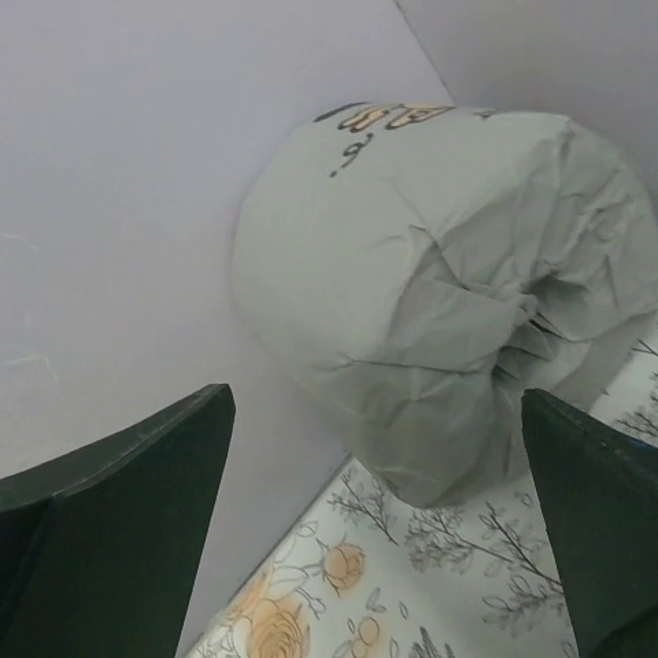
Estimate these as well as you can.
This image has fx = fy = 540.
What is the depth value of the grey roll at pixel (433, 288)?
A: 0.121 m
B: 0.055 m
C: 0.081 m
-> A
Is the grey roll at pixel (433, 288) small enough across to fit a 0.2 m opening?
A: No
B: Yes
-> B
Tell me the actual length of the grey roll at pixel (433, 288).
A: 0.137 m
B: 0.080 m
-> A
